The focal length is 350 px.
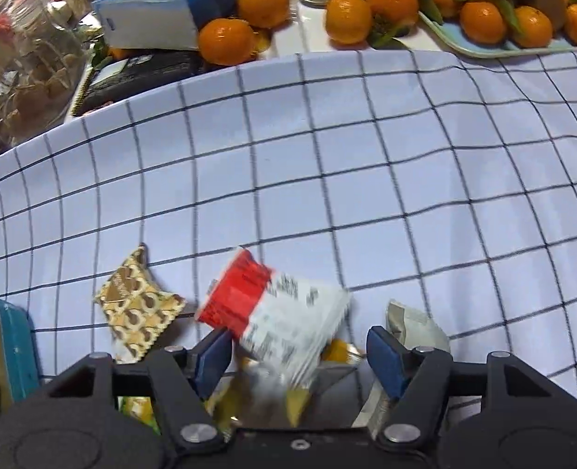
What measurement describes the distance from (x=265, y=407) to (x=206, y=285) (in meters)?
0.078

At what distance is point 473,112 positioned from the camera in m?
0.198

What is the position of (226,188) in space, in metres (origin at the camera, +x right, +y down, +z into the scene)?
(-0.039, -0.029, 0.216)

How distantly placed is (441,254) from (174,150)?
7.23 inches

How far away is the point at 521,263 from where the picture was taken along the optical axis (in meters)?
0.159

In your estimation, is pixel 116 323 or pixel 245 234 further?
pixel 245 234

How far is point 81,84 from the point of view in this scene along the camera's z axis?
0.926ft

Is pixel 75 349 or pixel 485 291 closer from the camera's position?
pixel 485 291

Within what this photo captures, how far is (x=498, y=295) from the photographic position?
15.6cm

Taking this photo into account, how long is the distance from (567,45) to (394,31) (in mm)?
169

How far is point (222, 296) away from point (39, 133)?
0.299m

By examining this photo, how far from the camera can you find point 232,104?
220mm

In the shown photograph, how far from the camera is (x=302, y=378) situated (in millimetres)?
138

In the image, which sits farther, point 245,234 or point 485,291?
point 245,234

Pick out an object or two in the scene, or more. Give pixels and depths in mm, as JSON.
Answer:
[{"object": "silver-white wrapper", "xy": [417, 330], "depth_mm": 133}, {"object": "red-and-white packet", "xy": [280, 312], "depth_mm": 148}]

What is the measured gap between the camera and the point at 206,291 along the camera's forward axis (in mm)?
192

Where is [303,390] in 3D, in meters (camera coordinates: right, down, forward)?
(0.006, 0.068, 0.141)

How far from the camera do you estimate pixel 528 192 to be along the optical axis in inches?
6.81
